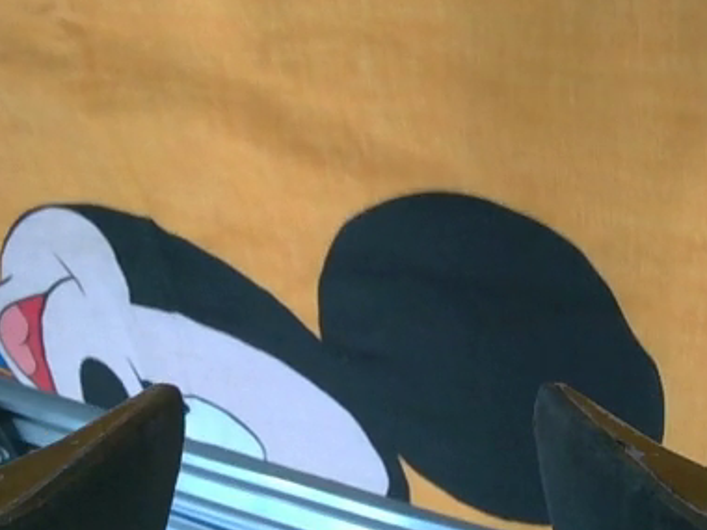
For the rail at [339, 529] and the surface at [213, 164], how much farther from the camera is the first?
Approx. 0.114 m
What's the length of the vector from the surface at [430, 354] to the rail at [339, 529]?
Approx. 0.159 m
Estimate the camera's range to the surface at [689, 408].
Approx. 0.248 m
Tell me if the surface at [75, 294] is nearer to the camera than 0.2 m. Yes or no?
No
Next: depth of the surface at [311, 75] minus depth of the surface at [62, 465].
Approx. 0.146 m
Tell me the distance from the viewpoint to the surface at [518, 486].
Approx. 0.309 m
How far do you reckon the surface at [213, 164] is from the surface at [689, 408]?
Approx. 0.195 m
